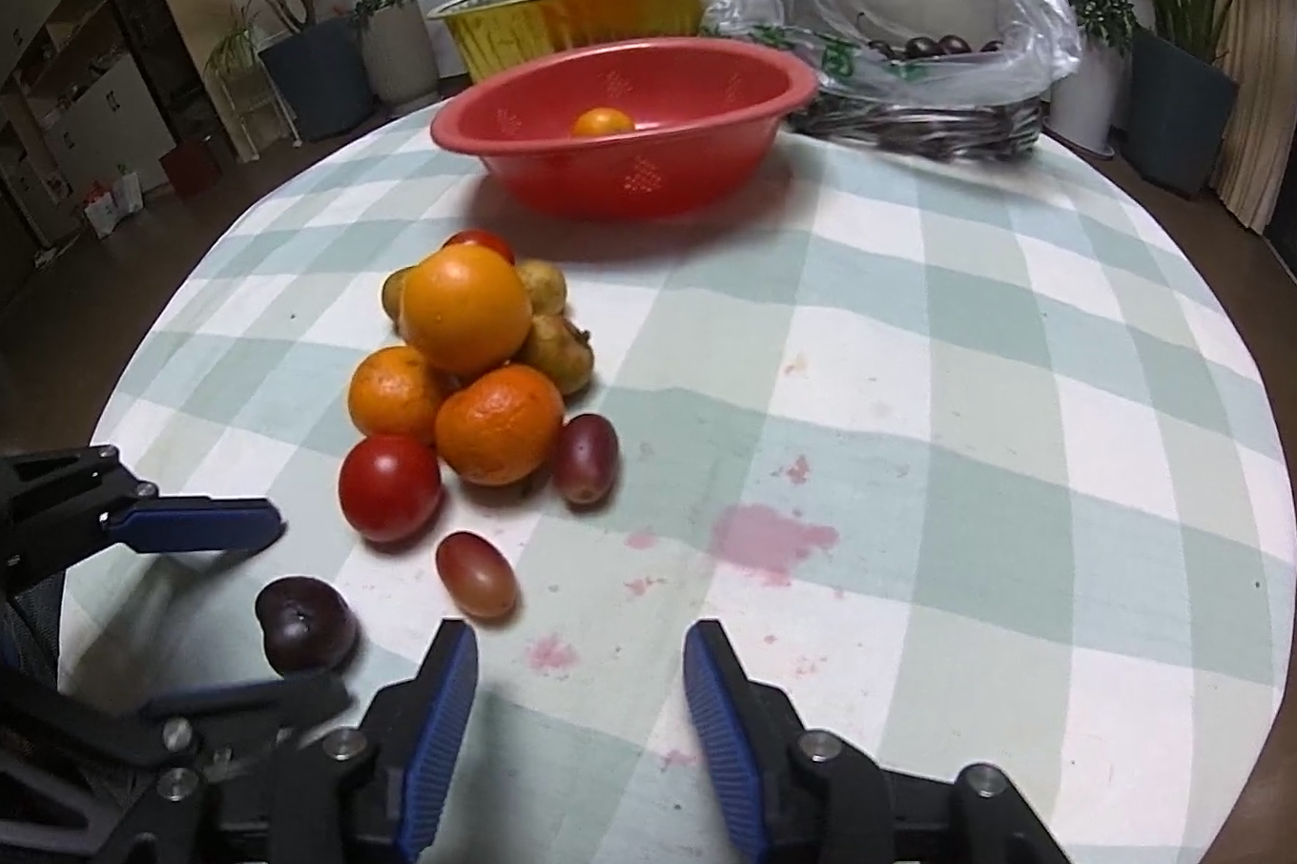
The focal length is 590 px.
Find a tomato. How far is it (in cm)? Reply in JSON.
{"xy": [391, 477], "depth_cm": 15.4}
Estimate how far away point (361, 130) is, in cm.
201.2
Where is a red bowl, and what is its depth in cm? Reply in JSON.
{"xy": [709, 103], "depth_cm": 28.0}
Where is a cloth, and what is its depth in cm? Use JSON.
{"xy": [947, 430], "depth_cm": 15.2}
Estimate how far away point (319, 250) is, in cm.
31.2
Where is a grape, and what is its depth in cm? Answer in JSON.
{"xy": [476, 576], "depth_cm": 13.9}
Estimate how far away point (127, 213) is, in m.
2.568
